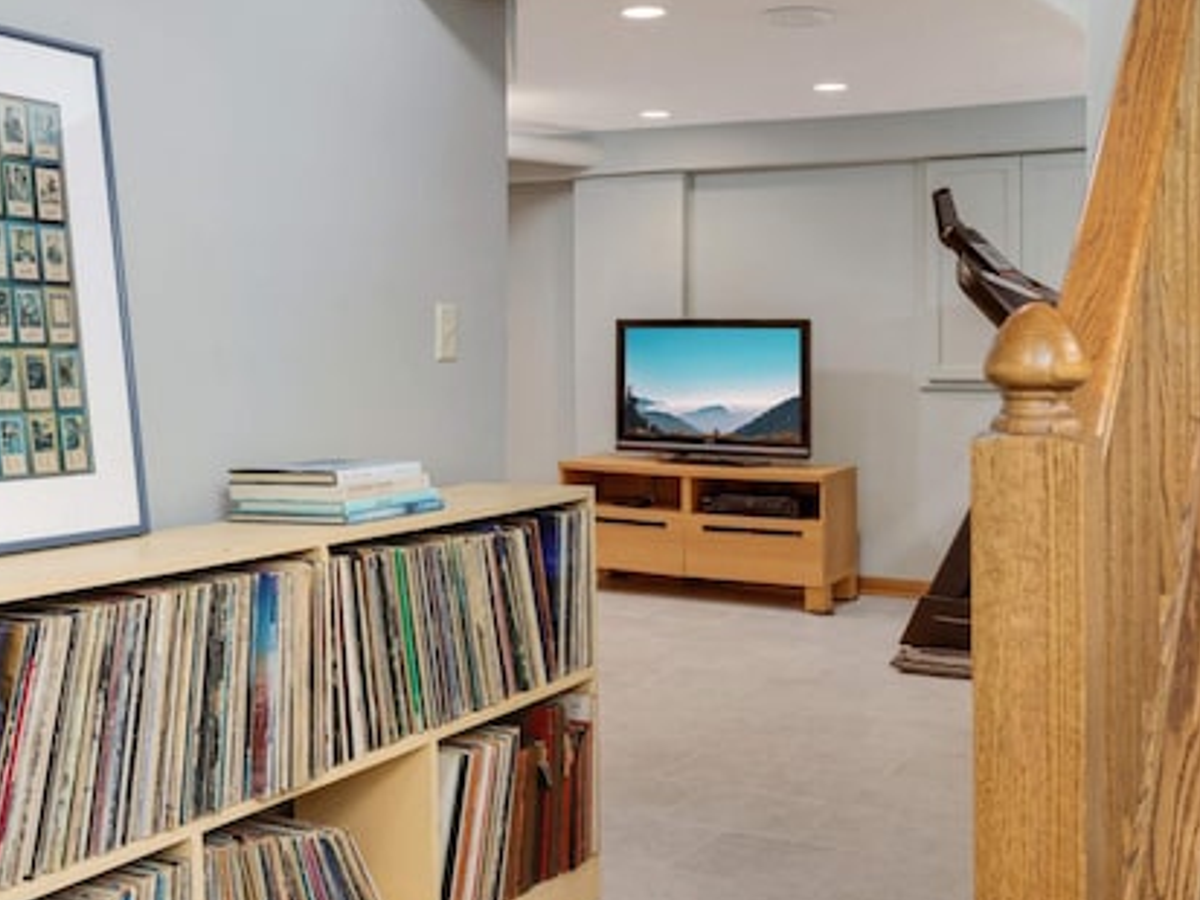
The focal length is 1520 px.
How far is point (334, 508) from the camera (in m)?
2.557
